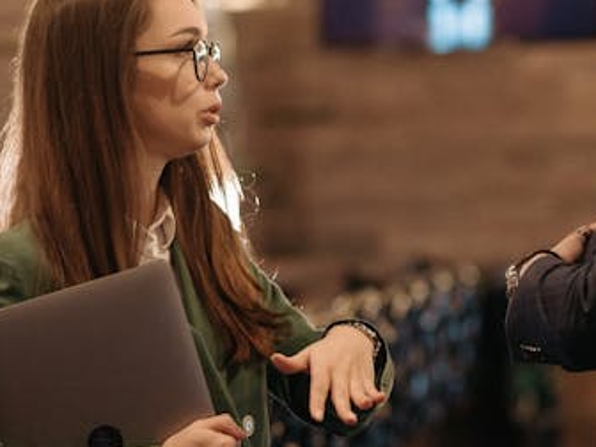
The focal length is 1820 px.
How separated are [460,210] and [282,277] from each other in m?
1.94

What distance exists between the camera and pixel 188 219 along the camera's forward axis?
203 cm

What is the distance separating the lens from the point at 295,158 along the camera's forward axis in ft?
28.1

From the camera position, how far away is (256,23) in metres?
8.51

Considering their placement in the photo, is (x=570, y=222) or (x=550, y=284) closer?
(x=550, y=284)

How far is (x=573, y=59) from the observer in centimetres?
827

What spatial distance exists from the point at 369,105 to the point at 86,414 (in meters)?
6.74

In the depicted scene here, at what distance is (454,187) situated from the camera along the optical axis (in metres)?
8.44

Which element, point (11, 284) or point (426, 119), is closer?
point (11, 284)

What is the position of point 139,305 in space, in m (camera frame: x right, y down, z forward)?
(-0.16, 0.08, 1.79)

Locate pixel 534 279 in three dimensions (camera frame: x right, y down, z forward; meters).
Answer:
(0.28, 0.07, 2.14)

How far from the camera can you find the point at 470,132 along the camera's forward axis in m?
8.42

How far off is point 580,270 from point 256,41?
6507mm

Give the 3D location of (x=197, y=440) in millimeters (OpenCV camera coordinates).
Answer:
(-98, 213, 1792)

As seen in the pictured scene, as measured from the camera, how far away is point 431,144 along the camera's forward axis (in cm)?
844

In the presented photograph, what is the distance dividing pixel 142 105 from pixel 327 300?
550 centimetres

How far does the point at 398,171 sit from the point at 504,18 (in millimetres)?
858

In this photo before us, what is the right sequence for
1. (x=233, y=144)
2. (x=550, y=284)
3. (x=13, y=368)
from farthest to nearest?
1. (x=233, y=144)
2. (x=550, y=284)
3. (x=13, y=368)

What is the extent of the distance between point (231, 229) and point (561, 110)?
6411mm

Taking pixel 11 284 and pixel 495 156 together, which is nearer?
pixel 11 284

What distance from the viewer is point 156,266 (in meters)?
1.80

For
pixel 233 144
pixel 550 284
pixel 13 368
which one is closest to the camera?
pixel 13 368

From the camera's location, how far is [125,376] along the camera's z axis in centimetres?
181
